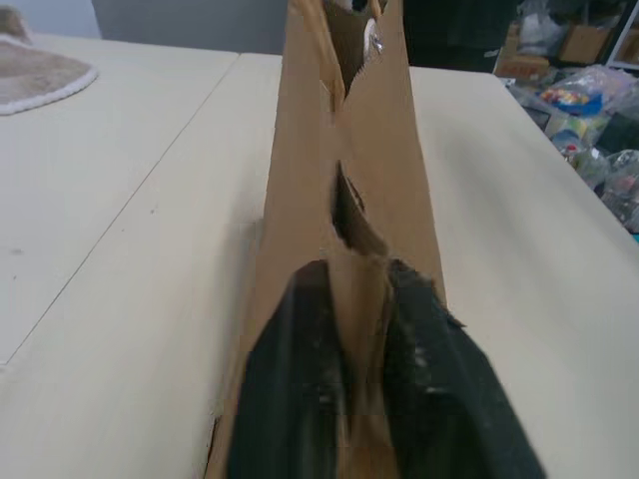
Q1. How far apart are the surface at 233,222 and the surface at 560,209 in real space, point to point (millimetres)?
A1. Around 271 mm.

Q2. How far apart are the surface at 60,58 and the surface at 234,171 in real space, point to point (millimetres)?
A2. Around 311 mm.

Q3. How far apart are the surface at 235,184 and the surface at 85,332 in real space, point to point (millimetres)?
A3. Around 159 mm.

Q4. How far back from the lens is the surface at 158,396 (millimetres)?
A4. Its depth is about 184 mm.

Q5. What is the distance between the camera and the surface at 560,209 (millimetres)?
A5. Its depth is about 331 mm.

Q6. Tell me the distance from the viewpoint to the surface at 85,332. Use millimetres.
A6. 205 mm.

